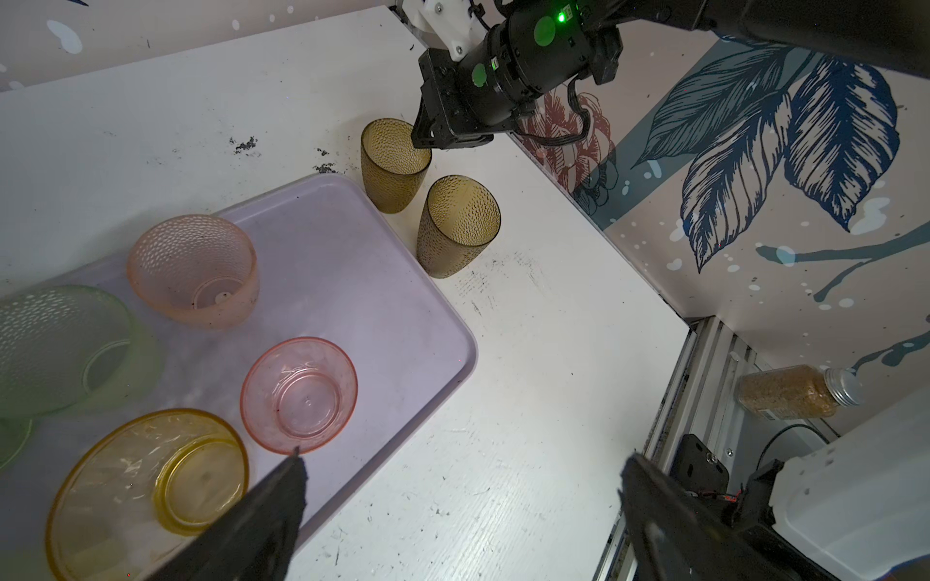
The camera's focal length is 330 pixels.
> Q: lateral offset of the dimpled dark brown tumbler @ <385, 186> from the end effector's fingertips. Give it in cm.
left by 8 cm
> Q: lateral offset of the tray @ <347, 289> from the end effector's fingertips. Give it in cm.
left by 12 cm
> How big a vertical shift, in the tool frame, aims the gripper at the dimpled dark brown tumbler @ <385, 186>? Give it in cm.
up by 2 cm
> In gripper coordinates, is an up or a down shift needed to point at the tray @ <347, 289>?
down
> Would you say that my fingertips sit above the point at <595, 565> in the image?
yes
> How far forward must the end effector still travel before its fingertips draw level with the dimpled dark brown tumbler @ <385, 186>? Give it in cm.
29 cm
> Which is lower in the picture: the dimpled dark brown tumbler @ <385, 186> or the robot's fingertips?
the robot's fingertips
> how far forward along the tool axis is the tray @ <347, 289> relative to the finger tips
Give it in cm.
24 cm
